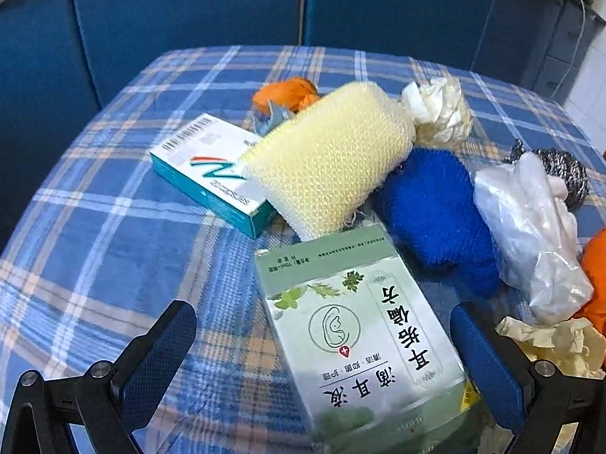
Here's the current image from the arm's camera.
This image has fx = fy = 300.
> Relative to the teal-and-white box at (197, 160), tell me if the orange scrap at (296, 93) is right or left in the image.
right
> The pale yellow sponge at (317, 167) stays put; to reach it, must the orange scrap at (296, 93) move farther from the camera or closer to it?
closer
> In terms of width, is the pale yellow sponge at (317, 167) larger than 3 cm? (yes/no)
Yes
